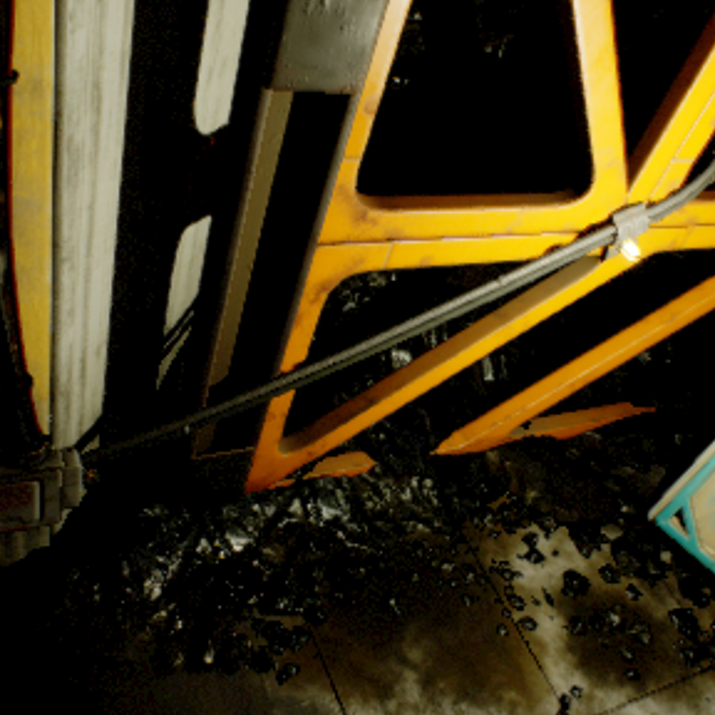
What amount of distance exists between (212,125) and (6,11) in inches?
74.2

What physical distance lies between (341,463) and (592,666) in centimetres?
232

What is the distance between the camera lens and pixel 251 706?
479 centimetres

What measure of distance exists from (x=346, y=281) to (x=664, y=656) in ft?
12.3

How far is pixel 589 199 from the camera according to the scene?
16.0 ft

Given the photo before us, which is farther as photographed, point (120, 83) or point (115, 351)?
point (115, 351)

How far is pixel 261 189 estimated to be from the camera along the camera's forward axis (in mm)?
3945

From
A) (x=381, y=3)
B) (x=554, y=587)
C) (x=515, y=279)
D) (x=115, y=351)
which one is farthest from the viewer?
(x=554, y=587)

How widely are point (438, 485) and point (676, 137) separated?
3.07 meters

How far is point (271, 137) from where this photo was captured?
12.3 ft

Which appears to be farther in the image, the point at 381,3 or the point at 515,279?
the point at 515,279

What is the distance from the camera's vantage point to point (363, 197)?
14.0 feet

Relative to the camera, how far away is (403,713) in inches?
198

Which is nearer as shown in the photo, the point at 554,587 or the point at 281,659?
the point at 281,659

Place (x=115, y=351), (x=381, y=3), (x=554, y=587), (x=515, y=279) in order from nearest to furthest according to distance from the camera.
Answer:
1. (x=381, y=3)
2. (x=115, y=351)
3. (x=515, y=279)
4. (x=554, y=587)

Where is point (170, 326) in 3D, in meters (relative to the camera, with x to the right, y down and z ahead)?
(-1.28, -0.21, 5.39)

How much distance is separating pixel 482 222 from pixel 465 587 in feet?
9.11

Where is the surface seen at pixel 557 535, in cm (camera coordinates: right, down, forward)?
(162, 145, 648)

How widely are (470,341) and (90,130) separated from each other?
3.03 meters

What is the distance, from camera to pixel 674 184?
5142 mm

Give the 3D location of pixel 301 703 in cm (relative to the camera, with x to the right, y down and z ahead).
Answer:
(-35, 217, 489)

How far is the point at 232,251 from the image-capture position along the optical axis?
392 centimetres

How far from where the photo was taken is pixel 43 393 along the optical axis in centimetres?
409
